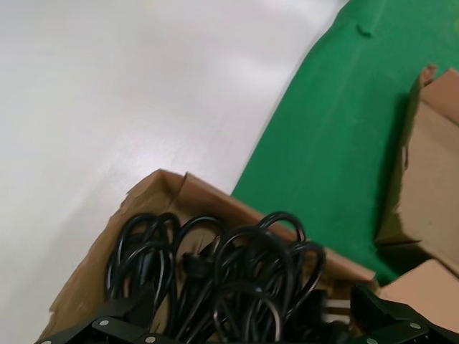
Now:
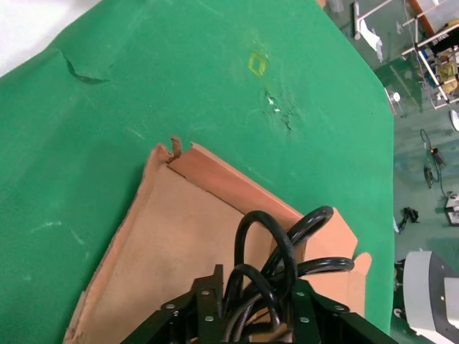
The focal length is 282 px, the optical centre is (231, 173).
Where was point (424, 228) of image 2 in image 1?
out of view
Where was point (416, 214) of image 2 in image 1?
out of view
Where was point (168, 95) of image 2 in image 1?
[404, 50]
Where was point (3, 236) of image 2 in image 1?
[338, 123]
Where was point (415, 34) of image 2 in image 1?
out of view
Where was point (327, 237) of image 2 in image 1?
out of view
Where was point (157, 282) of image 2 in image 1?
[421, 171]
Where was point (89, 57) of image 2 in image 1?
[367, 21]
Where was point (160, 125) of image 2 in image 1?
[403, 69]
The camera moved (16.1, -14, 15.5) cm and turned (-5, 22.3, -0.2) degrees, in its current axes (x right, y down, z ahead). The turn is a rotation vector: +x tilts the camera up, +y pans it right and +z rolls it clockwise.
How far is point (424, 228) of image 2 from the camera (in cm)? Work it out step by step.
Same point in image 1: out of view, so can't triangulate
Depth ≈ 278.5 cm
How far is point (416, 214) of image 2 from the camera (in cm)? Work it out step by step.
Same point in image 1: out of view, so can't triangulate
Depth ≈ 267.2 cm
